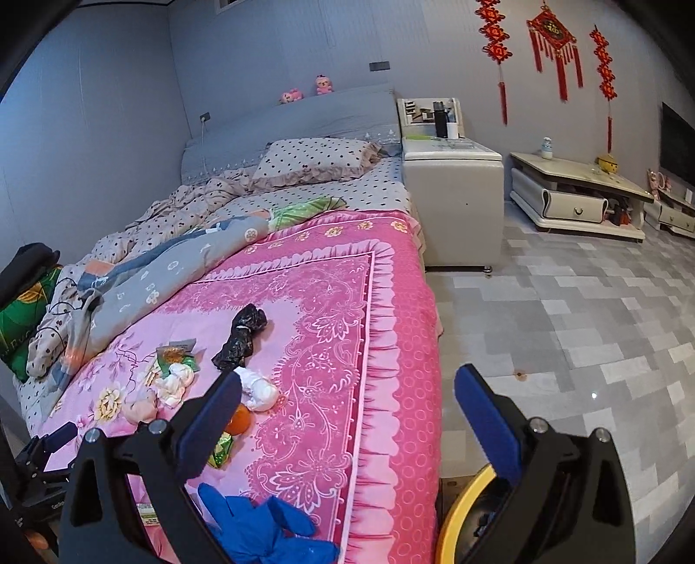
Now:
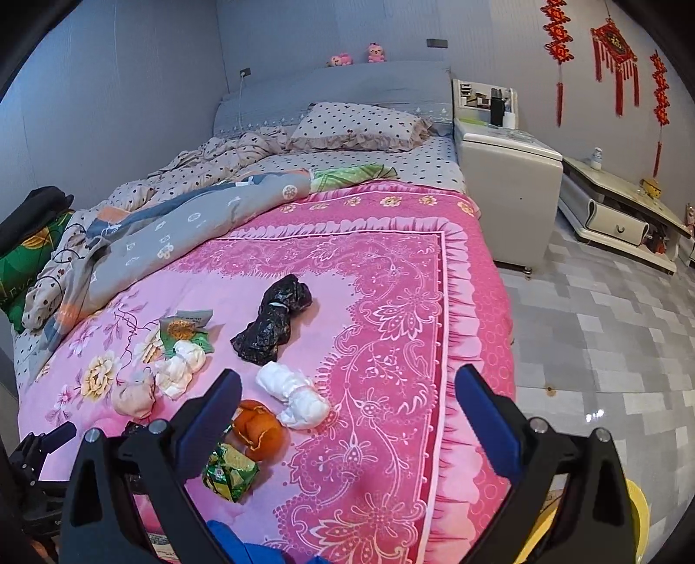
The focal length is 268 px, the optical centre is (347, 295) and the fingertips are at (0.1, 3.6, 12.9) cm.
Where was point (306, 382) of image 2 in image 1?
[262, 377]
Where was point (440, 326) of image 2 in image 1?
[362, 326]
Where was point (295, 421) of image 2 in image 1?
[256, 404]
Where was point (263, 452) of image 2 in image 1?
[235, 428]
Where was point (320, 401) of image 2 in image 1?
[271, 387]
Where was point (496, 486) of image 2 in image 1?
[415, 444]
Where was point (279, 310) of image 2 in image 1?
[242, 331]
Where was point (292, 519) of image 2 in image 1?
[257, 473]
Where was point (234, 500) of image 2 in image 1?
[218, 467]
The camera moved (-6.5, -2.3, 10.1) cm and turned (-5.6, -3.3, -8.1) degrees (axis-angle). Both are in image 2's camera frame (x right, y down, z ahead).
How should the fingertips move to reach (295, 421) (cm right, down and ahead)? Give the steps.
Same point in image 1: (256, 404)
Lens distortion: significant, but it mostly cancels in the depth
Without the rotation = (256, 404) rotated by (5.6, 3.3, 8.1) degrees = (264, 361)
Parallax in y = 361 - 421 = -60 px
Pixels from centre = 361 - 295 = 66 px
Depth = (focal length × move down - pixels from centre × move ahead) / parallax = (268 × (-2.3) - 66 × 10.1) / (-60) = (-616.4 - 666.6) / (-60) = -1283 / (-60) = 21.4 cm
Right of the camera ≈ -4.5 cm
Down from the camera ≈ 11.1 cm
From the fingertips = (right, down, depth) - fingertips = (-4.5, 11.1, 21.4) - (0.1, 3.6, 12.9) = (-4.6, 7.5, 8.5) cm
If I closed now, would that point be between the fingertips? no
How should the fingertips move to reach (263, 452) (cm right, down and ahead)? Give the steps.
Same point in image 1: (235, 428)
Lens distortion: significant, but it mostly cancels in the depth
Without the rotation = (235, 428) rotated by (5.6, 3.3, 8.1) degrees = (242, 380)
Parallax in y = 380 - 452 = -72 px
Pixels from centre = 380 - 295 = 85 px
Depth = (focal length × move down - pixels from centre × move ahead) / parallax = (268 × (-2.3) - 85 × 10.1) / (-72) = (-616.4 - 858.5) / (-72) = -1474.9 / (-72) = 20.5 cm
Right of the camera ≈ -7.7 cm
Down from the camera ≈ 14.4 cm
From the fingertips = (right, down, depth) - fingertips = (-7.7, 14.4, 20.5) - (0.1, 3.6, 12.9) = (-7.8, 10.8, 7.6) cm
If I closed now, would that point be between the fingertips? no
